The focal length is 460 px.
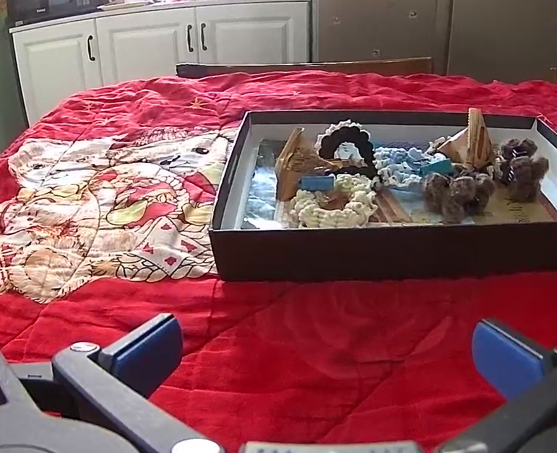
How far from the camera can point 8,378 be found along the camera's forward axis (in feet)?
0.26

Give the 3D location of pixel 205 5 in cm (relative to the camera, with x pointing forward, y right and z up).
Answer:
(168.5, -31.0, 87.4)

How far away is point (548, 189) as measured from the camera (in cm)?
37.4

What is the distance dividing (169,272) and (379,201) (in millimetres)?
176

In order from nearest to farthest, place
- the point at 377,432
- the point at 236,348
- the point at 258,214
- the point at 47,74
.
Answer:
the point at 377,432, the point at 236,348, the point at 258,214, the point at 47,74

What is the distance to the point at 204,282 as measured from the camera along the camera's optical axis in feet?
1.00

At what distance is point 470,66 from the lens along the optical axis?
1.42 metres

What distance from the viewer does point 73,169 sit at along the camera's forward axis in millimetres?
458

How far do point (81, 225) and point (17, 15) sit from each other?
196.8 cm

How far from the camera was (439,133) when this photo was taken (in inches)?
17.89

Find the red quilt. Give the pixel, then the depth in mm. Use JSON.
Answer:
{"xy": [313, 341], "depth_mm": 256}

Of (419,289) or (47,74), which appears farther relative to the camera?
(47,74)

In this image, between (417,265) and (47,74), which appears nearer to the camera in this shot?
(417,265)

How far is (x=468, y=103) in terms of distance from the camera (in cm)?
59.0

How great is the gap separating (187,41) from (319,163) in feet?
5.29

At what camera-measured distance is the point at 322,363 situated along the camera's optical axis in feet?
0.79

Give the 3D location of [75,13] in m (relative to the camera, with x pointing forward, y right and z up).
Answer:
(1.699, -0.899, 0.895)

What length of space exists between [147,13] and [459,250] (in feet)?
5.90
